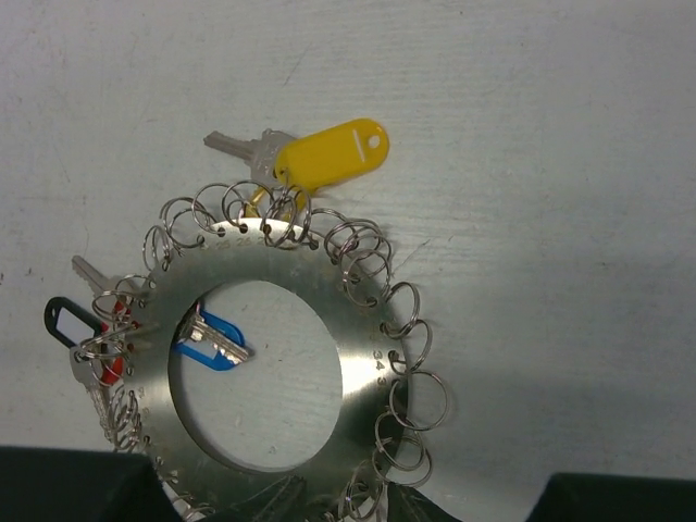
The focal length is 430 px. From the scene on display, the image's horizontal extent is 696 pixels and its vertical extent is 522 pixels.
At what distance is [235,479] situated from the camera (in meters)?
0.187

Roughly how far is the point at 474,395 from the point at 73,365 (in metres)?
0.199

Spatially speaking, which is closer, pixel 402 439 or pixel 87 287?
pixel 402 439

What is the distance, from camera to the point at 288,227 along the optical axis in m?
0.175

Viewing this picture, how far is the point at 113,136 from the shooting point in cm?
20.8

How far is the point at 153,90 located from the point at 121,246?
7.6 cm

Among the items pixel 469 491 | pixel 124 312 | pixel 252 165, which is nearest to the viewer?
pixel 469 491

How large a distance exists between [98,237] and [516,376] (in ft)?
0.662

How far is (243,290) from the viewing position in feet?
0.615

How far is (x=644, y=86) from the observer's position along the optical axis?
135 millimetres

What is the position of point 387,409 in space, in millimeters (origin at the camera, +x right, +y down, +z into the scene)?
(16, 57, 164)

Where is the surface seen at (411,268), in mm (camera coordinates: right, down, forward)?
(25, 3, 162)

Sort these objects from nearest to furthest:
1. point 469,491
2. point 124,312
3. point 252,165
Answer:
point 469,491 < point 252,165 < point 124,312

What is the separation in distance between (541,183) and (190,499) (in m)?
0.200

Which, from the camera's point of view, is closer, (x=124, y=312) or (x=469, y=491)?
(x=469, y=491)

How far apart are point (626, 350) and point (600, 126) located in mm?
74

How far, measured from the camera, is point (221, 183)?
0.617 ft

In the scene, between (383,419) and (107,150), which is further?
(107,150)

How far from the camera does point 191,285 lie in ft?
0.633

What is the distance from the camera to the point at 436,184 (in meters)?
0.158

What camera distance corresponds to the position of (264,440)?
0.186 meters

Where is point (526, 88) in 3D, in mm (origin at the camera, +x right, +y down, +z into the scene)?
(62, -59, 147)

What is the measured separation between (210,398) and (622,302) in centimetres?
17.0
